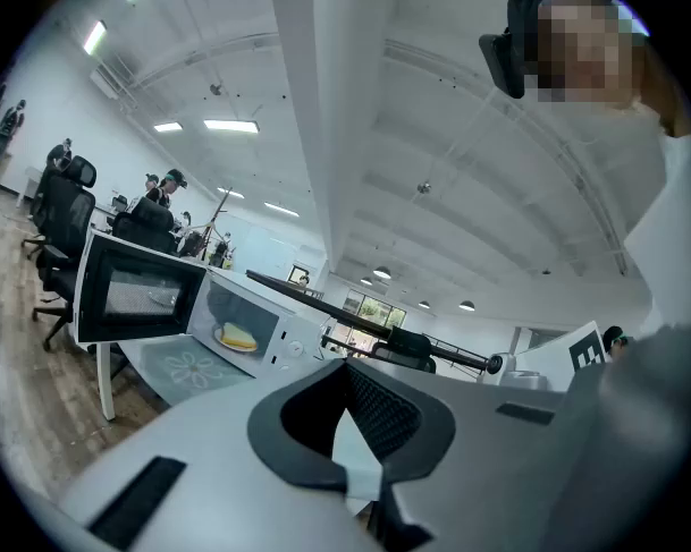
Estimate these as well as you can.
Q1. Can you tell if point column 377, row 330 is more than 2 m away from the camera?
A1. nope

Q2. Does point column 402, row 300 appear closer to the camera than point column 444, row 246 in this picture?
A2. nope

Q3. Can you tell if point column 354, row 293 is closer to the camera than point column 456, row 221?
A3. nope

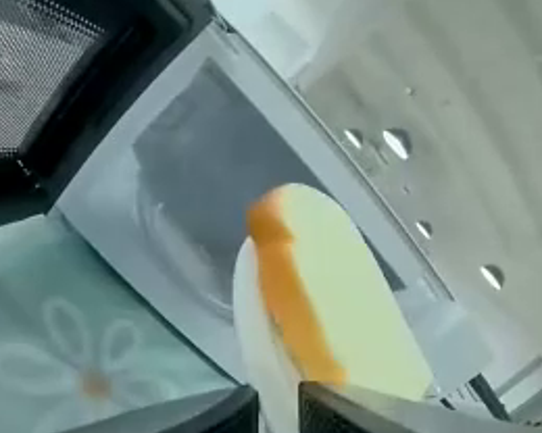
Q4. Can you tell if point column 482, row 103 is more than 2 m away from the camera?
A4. yep

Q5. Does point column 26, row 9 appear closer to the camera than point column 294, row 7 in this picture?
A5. yep

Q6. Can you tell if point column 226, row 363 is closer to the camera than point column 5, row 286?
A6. nope

